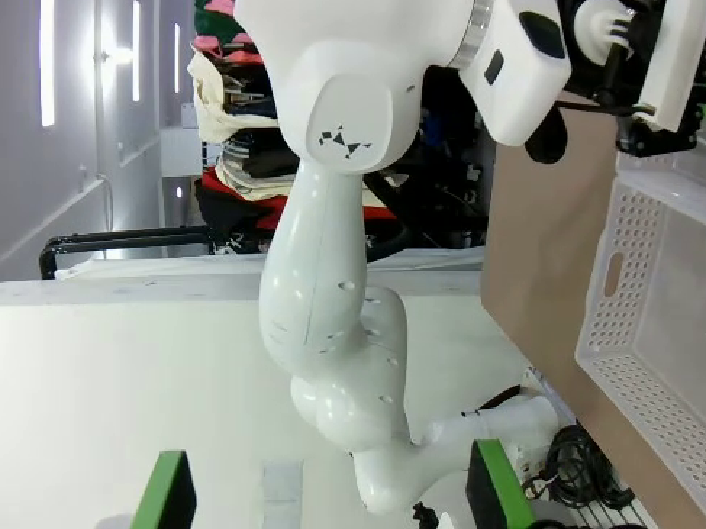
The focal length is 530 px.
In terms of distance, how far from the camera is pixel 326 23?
0.902 feet

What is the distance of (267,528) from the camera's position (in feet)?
6.959

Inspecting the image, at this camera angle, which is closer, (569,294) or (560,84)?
(560,84)

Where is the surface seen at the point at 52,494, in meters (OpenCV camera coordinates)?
(-1.301, 0.986, 1.877)

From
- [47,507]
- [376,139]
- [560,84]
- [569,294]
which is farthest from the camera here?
[47,507]

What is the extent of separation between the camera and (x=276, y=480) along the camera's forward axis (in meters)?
2.031

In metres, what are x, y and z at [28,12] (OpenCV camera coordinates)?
(-1.657, -1.362, 2.169)

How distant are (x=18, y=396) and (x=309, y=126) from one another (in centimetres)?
197.0

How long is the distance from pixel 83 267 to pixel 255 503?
125.2 cm

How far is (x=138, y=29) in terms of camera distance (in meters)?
4.312

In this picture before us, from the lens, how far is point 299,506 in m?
2.103

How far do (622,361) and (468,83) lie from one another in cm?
39.9

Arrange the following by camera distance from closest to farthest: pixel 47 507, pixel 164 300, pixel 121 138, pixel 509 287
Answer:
1. pixel 509 287
2. pixel 164 300
3. pixel 47 507
4. pixel 121 138

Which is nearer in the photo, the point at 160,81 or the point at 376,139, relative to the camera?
the point at 376,139

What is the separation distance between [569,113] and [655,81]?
0.490 meters

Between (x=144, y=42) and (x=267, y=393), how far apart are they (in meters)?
4.075

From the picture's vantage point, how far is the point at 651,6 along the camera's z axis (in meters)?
0.209

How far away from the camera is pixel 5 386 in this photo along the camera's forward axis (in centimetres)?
169.0

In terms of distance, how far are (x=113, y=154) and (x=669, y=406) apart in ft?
13.268

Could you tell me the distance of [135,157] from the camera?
4300 mm

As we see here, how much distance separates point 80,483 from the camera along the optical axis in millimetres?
1878

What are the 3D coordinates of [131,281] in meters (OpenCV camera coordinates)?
(-0.844, 0.057, 1.894)

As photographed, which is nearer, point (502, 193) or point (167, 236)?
point (502, 193)
